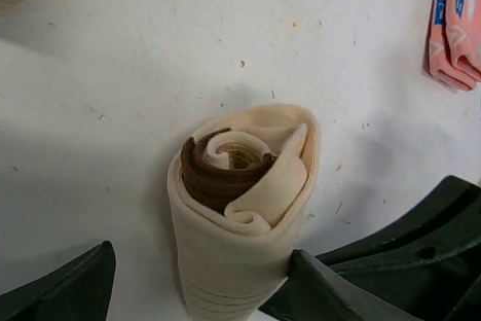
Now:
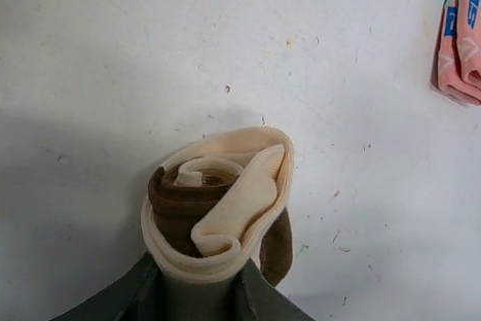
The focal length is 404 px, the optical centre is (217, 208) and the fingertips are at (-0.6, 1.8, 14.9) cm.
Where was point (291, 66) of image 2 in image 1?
[297, 46]
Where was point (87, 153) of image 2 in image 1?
[124, 114]
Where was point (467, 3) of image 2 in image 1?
out of view
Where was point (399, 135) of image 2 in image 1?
[394, 116]
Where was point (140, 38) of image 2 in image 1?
[168, 14]
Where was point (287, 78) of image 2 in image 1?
[294, 57]
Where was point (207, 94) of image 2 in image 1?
[225, 67]
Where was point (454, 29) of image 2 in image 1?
[443, 18]
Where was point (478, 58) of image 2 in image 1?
[466, 44]
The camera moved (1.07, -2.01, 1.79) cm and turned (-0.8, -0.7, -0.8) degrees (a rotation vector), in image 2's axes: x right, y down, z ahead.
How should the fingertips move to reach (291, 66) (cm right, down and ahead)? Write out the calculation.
Same point in image 1: (297, 46)
Lens distortion: small
Corrected for the turn = (297, 46) rotated by (0.8, 0.7, 0.8) degrees = (305, 40)
Disparity in y = 40 - 66 = -26 px
Pixels from centre = 40 - 208 = -168 px
Depth = (focal length * move down - pixels from centre * move ahead) / disparity = (404 * (-2.01) - (-168) * 1.79) / (-26) = (-812.04 - (-300.72)) / (-26) = -511.32 / (-26) = 19.7 cm
Right of the camera = (x - centre x) * depth / focal length = (291 - 217) * 19.7 / 404 = 3.6 cm
Down from the camera = (y - centre y) * depth / focal length = (66 - 208) * 19.7 / 404 = -6.9 cm
From the fingertips = (right, down, depth) - fingertips = (3.6, -6.9, 19.7) - (-0.6, 1.8, 14.9) = (4.2, -8.7, 4.8) cm
Between the fingers? no
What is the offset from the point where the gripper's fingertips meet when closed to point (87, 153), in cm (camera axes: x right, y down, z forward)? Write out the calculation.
Same point in image 1: (124, 114)
Lens distortion: small
Corrected for the turn = (124, 114) rotated by (0.8, 0.7, 0.8) degrees = (130, 107)
Disparity in y = 107 - 153 = -46 px
Pixels from centre = 107 - 208 = -101 px
Depth = (focal length * move down - pixels from centre * move ahead) / disparity = (404 * (-2.01) - (-101) * 1.79) / (-46) = (-812.04 - (-180.79)) / (-46) = -631.25 / (-46) = 13.7 cm
Right of the camera = (x - centre x) * depth / focal length = (87 - 217) * 13.7 / 404 = -4.4 cm
Down from the camera = (y - centre y) * depth / focal length = (153 - 208) * 13.7 / 404 = -1.9 cm
From the fingertips = (right, down, depth) - fingertips = (-4.4, -1.9, 13.7) - (-0.6, 1.8, 14.9) = (-3.8, -3.7, -1.2) cm
Between the fingers? no
